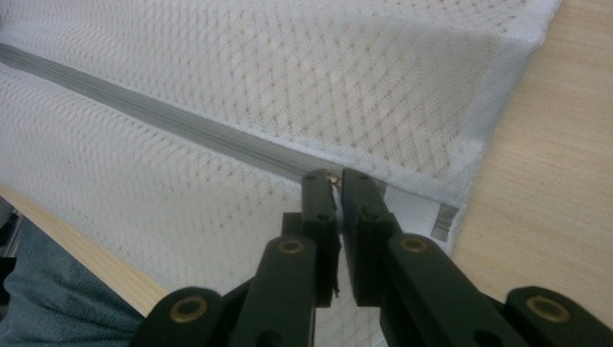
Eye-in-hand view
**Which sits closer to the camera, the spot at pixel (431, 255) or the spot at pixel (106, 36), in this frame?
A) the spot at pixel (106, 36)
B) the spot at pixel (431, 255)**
B

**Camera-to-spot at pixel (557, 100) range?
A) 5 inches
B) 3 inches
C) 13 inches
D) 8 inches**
A

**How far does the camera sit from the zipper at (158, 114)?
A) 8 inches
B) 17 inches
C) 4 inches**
A

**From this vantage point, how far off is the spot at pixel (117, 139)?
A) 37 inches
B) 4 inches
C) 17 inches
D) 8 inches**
D

